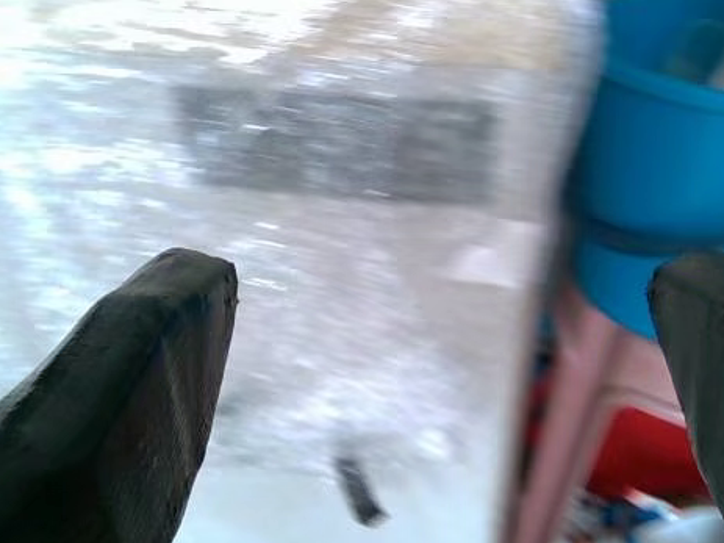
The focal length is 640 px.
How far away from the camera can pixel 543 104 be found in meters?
0.225

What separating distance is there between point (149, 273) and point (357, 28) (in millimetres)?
156

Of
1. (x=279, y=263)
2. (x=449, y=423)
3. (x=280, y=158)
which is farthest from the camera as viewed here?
(x=449, y=423)

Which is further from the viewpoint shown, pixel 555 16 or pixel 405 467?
pixel 405 467

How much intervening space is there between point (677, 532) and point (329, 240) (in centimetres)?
63.2

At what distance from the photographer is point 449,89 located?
220mm

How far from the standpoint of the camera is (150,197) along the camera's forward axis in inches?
10.88

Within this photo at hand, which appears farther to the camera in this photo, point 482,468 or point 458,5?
point 482,468

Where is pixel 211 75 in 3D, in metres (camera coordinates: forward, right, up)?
(0.237, -0.056, 0.074)

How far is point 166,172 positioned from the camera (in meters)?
0.267

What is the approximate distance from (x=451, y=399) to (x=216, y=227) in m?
0.139

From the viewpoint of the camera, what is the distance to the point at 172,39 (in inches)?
9.13

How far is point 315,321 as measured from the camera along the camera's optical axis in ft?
0.986

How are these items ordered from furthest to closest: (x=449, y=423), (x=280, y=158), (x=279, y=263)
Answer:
(x=449, y=423), (x=279, y=263), (x=280, y=158)

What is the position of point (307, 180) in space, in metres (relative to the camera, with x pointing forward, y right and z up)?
(0.256, -0.022, 0.037)

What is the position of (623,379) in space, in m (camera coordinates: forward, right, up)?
(0.567, 0.238, -0.098)

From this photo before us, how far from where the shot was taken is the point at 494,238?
10.04 inches

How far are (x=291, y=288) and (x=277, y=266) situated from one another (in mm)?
13

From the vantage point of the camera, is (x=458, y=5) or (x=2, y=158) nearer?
(x=458, y=5)

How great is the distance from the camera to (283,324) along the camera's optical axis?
306mm

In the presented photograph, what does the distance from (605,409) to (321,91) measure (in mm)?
484

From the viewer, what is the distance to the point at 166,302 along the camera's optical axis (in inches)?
3.02

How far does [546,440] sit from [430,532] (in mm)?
291
